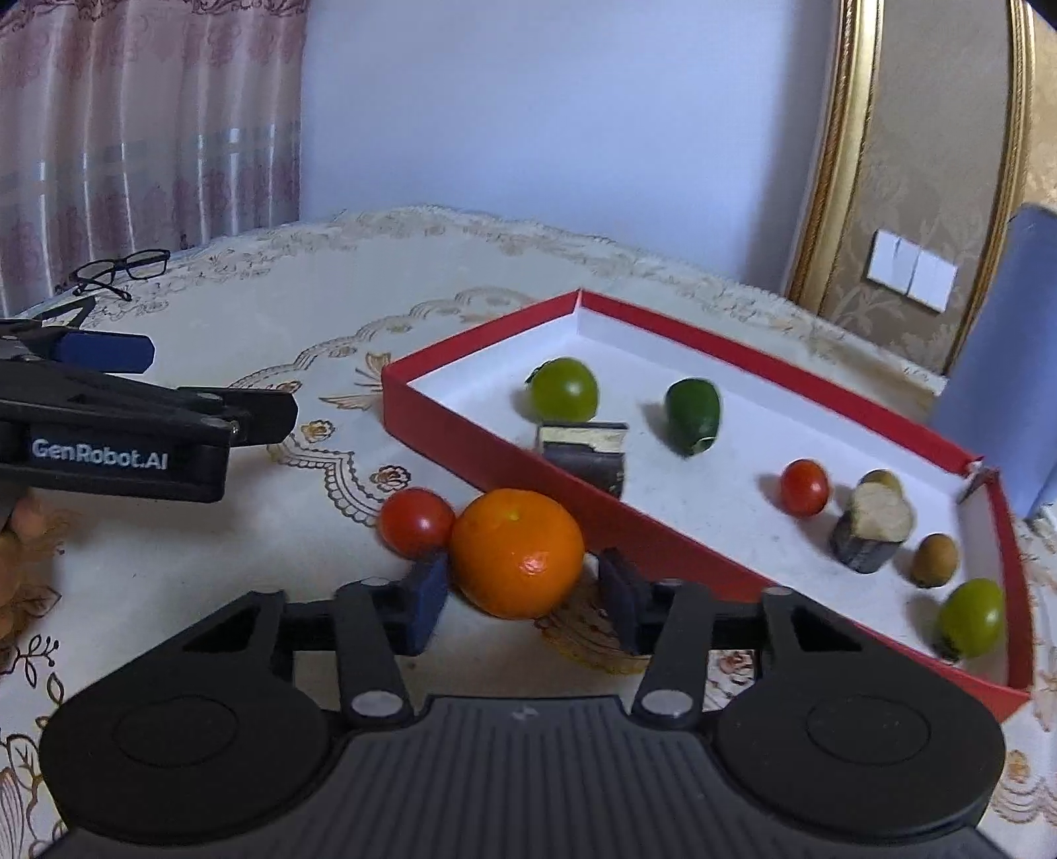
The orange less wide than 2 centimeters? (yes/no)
no
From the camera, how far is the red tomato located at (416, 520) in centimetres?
about 16.5 centimeters
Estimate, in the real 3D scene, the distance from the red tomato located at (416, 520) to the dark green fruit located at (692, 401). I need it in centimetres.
about 14.8 centimeters
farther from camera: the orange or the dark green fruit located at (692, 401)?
the dark green fruit
